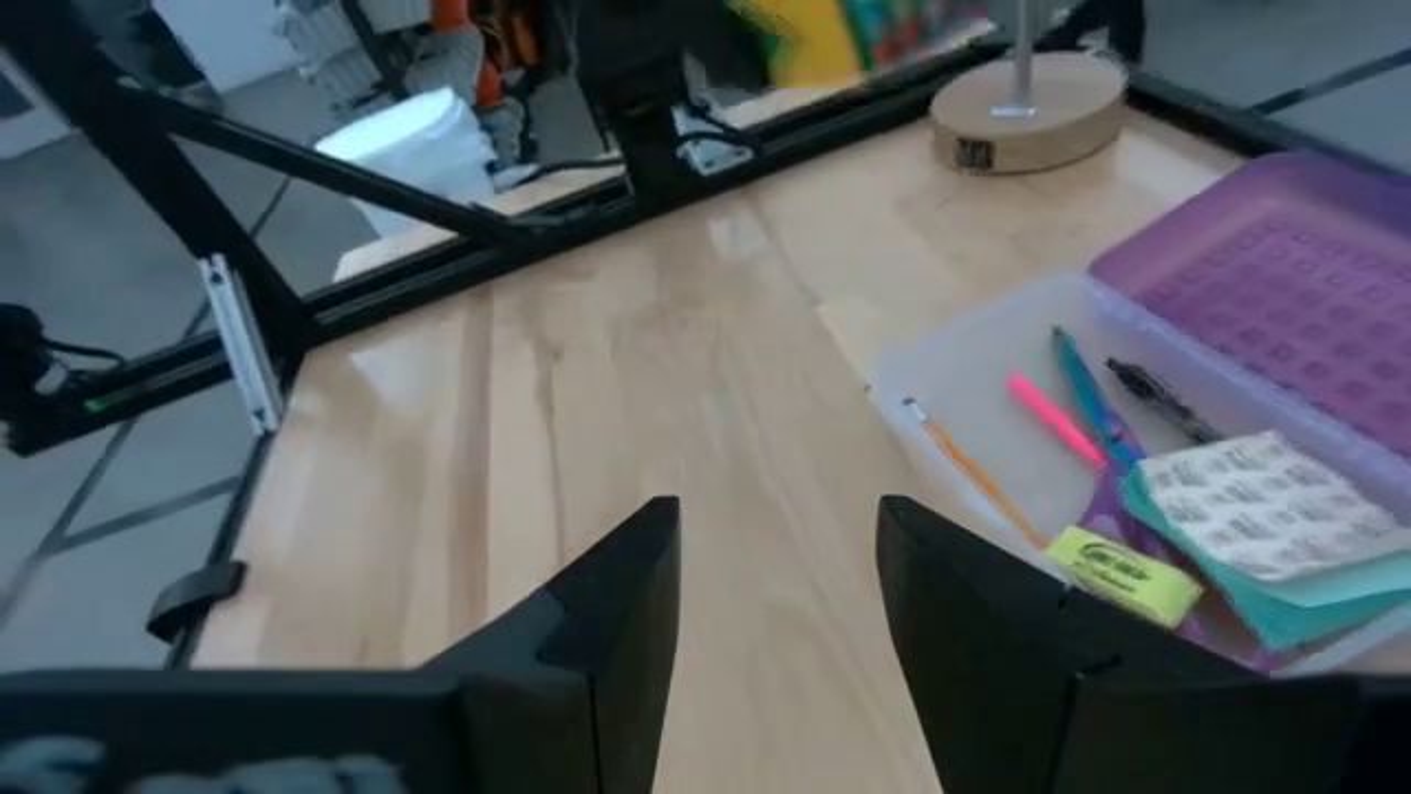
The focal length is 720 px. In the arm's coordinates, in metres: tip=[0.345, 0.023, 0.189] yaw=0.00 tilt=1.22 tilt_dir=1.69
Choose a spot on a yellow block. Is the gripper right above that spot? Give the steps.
Yellow block: at (1125, 578)
Going straight down, the gripper lands: below the picture
Offset right in the picture ≈ 0.095 m
Offset up in the picture ≈ 0.084 m
Picture right, in the arm's axes = (cos(yaw), sin(yaw)) = (cos(0.00), sin(0.00)) = (1.000, 0.000)
Picture up, in the arm's axes = (-sin(yaw), cos(yaw)) = (0.000, 1.000)
Move = offset right * picture right + offset up * picture up = 0.095 * (1.000, 0.000) + 0.084 * (0.000, 1.000) = (0.095, 0.084) m
New position = tip + move = (0.345, 0.023) + (0.095, 0.084) = (0.440, 0.107) m
Length of the move = sqrt(0.095^2 + 0.084^2) = 0.127 m
Lined up (within 0.02 m)? 0.127 >= 0.02, so no
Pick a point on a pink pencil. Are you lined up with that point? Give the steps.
Pink pencil: at (1054, 415)
Going straight down, the gripper lands: below the picture
Offset right in the picture ≈ 0.105 m
Offset up in the picture ≈ 0.188 m
Picture right, in the arm's axes = (cos(yaw), sin(yaw)) = (cos(0.00), sin(0.00)) = (1.000, 0.000)
Picture up, in the arm's axes = (-sin(yaw), cos(yaw)) = (0.000, 1.000)
Move = offset right * picture right + offset up * picture up = 0.105 * (1.000, 0.000) + 0.188 * (0.000, 1.000) = (0.105, 0.188) m
New position = tip + move = (0.345, 0.023) + (0.105, 0.188) = (0.450, 0.211) m
Length of the move = sqrt(0.105^2 + 0.188^2) = 0.215 m
Lined up (within 0.02 m)? 0.215 >= 0.02, so no
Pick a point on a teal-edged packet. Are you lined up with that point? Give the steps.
Teal-edged packet: at (1264, 514)
Going straight down, the gripper lands: below the picture
Offset right in the picture ≈ 0.151 m
Offset up in the picture ≈ 0.101 m
Picture right, in the arm's axes = (cos(yaw), sin(yaw)) = (cos(0.00), sin(0.00)) = (1.000, 0.000)
Picture up, in the arm's axes = (-sin(yaw), cos(yaw)) = (0.000, 1.000)
Move = offset right * picture right + offset up * picture up = 0.151 * (1.000, 0.000) + 0.101 * (0.000, 1.000) = (0.151, 0.101) m
New position = tip + move = (0.345, 0.023) + (0.151, 0.101) = (0.496, 0.124) m
Length of the move = sqrt(0.151^2 + 0.101^2) = 0.182 m
Lined up (within 0.02 m)? 0.182 >= 0.02, so no
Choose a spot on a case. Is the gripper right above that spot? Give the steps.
Case: at (949, 420)
Going straight down, the gripper lands: below the picture
Offset right in the picture ≈ 0.058 m
Offset up in the picture ≈ 0.205 m
Picture right, in the arm's axes = (cos(yaw), sin(yaw)) = (cos(0.00), sin(0.00)) = (1.000, 0.000)
Picture up, in the arm's axes = (-sin(yaw), cos(yaw)) = (0.000, 1.000)
Move = offset right * picture right + offset up * picture up = 0.058 * (1.000, 0.000) + 0.205 * (0.000, 1.000) = (0.058, 0.205) m
New position = tip + move = (0.345, 0.023) + (0.058, 0.205) = (0.403, 0.228) m
Length of the move = sqrt(0.058^2 + 0.205^2) = 0.213 m
Lined up (within 0.02 m)? 0.213 >= 0.02, so no
